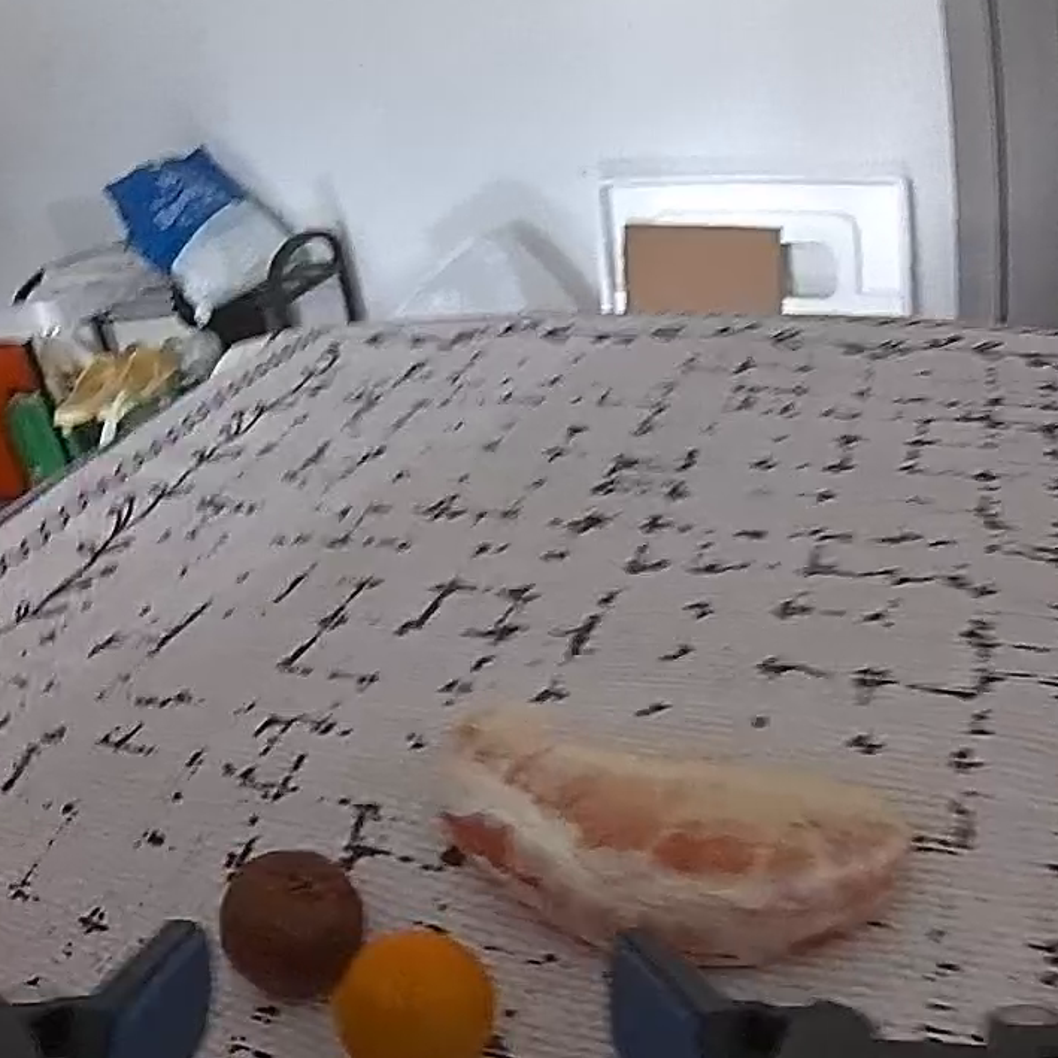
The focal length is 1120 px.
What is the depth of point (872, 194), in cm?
133.9
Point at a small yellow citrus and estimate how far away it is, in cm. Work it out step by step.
Location: (412, 1003)
Endpoints: (339, 1032), (493, 988)
Span in pixels = sqrt((493 - 339)**2 + (1032 - 988)**2) = 160 px
Actual span ~ 2.4 cm
Distance = focal length * actual span / span in pixels = 1120 * 2.4 / 160 = 16.8 cm
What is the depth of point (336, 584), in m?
0.294
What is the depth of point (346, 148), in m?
1.681
